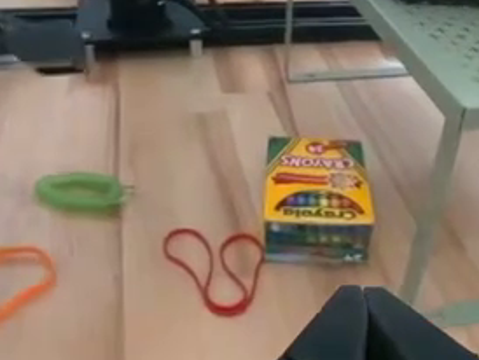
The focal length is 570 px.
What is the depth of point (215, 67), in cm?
57.4
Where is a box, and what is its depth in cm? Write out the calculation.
Pixel: (319, 215)
Endpoints: (264, 198), (370, 202)
Size in pixels = √((370 - 264)² + (202 - 198)²) = 106 px
Actual size ≈ 7.2 cm
Distance = focal length · actual size / size in pixels = 570 · 7.2 / 106 = 38.7 cm
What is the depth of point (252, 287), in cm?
35.6
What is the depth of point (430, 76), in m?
0.268
